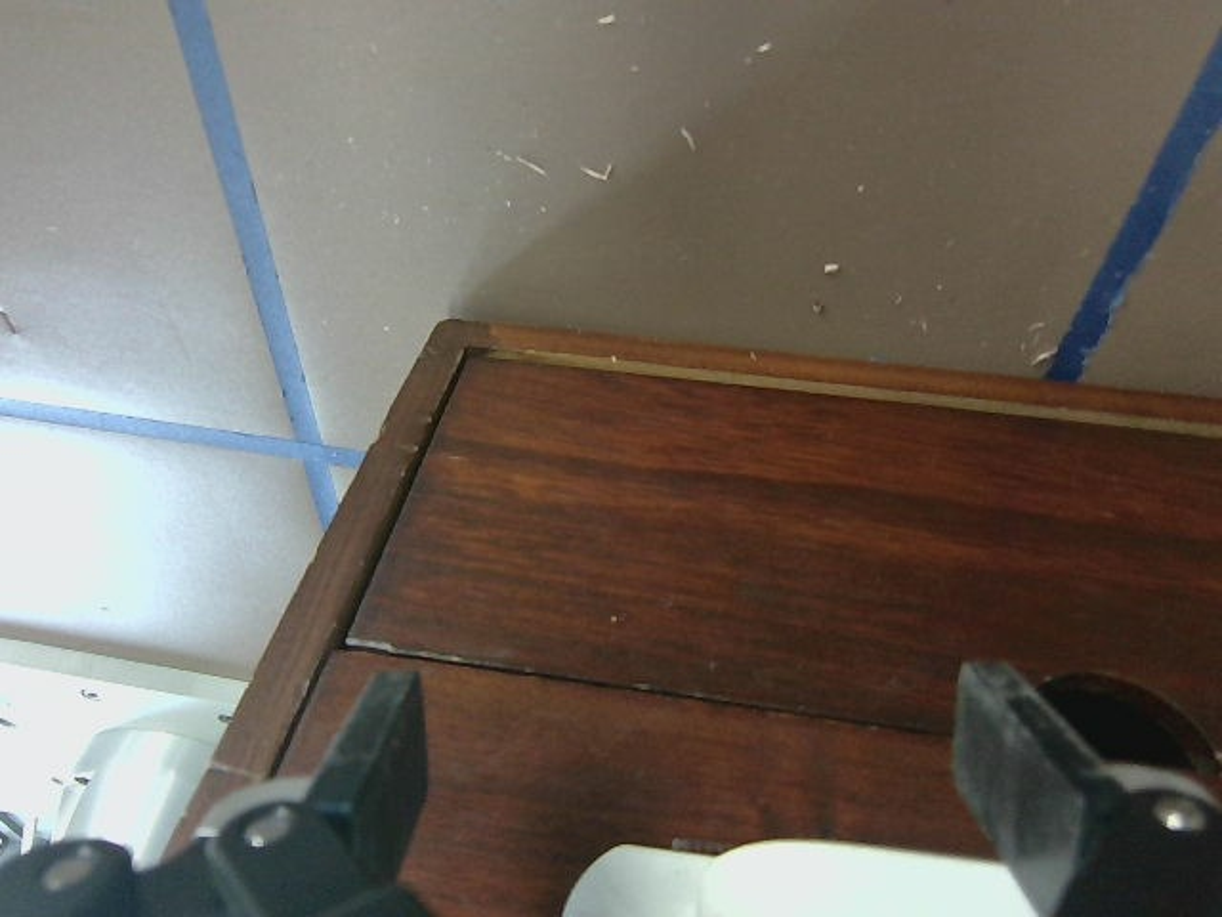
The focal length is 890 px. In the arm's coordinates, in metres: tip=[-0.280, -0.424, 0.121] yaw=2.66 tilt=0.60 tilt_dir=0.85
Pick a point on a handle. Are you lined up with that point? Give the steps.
Handle: at (766, 881)
Going straight down, the gripper lands at: (745, 278)
Gap right in the image ≈ 0.017 m
Gap up in the image ≈ -0.033 m
Image right, in the arm's axes = (cos(yaw), sin(yaw)) = (cos(2.66), sin(2.66)) = (-0.886, 0.463)
Image up, in the arm's axes = (-sin(yaw), cos(yaw)) = (-0.463, -0.886)
Move = gap right × image right + gap up × image up = 0.017 × (-0.886, 0.463) + (-0.033) × (-0.463, -0.886) = (0.000, 0.037) m
New position = tip + move = (-0.280, -0.424) + (0.000, 0.037) = (-0.280, -0.387) m
Distance to move = √(0.000² + 0.037²) = 0.037 m
Lined up (within 0.02 m)? 0.037 ≥ 0.02, so no
